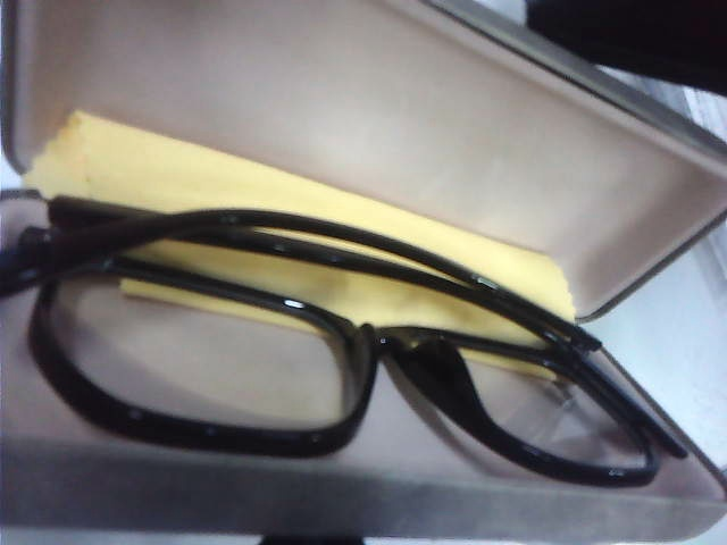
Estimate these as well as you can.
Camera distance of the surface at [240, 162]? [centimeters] roughly 12.3 centimeters
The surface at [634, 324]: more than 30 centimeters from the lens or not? no
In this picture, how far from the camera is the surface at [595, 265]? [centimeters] roughly 15.7 centimeters
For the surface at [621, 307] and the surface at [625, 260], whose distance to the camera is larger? the surface at [621, 307]
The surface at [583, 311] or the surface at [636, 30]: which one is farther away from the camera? the surface at [583, 311]
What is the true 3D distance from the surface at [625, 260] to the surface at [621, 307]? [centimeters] roughly 3.8 centimeters
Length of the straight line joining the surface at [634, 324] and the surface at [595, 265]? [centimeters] roughly 4.4 centimeters
